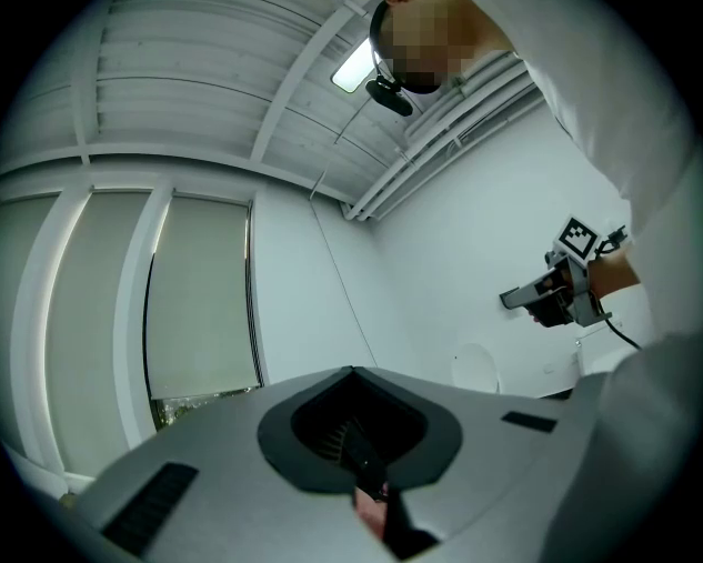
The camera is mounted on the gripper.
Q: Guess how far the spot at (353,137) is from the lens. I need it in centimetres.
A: 131.1 cm
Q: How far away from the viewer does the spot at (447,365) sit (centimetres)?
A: 145.1 cm
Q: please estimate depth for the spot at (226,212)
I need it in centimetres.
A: 119.9 cm
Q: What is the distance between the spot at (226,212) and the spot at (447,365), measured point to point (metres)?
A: 2.518 m
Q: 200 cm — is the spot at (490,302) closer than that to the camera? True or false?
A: true
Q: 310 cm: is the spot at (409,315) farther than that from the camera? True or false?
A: false
